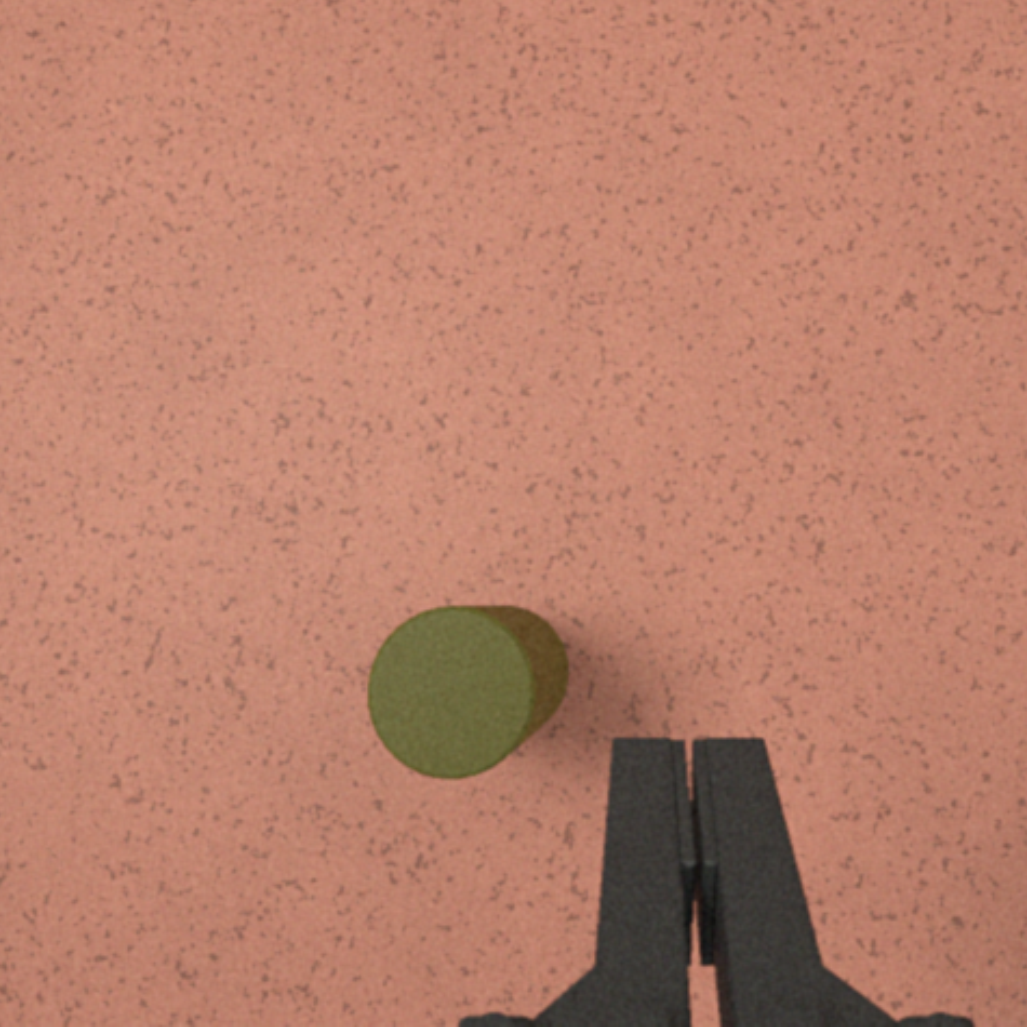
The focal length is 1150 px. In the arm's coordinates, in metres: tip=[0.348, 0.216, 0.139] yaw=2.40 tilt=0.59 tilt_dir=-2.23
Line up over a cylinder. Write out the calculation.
Cylinder: at (465, 686)
Going straight down, the gripper lands at: (684, 688)
Error right in the image ≈ -0.051 m
Error up in the image ≈ 0.007 m
Image right, in the arm's axes = (cos(yaw), sin(yaw)) = (cos(2.40), sin(2.40)) = (-0.737, 0.675)
Image up, in the arm's axes = (-sin(yaw), cos(yaw)) = (-0.675, -0.737)
Move = error right × image right + error up × image up = -0.051 × (-0.737, 0.675) + 0.007 × (-0.675, -0.737) = (0.033, -0.040) m
New position = tip + move = (0.348, 0.216) + (0.033, -0.040) = (0.381, 0.176) m
Distance to move = √(0.033² + (-0.040)²) = 0.052 m
Lined up already (within 0.02 m)? 0.052 ≥ 0.02, so no
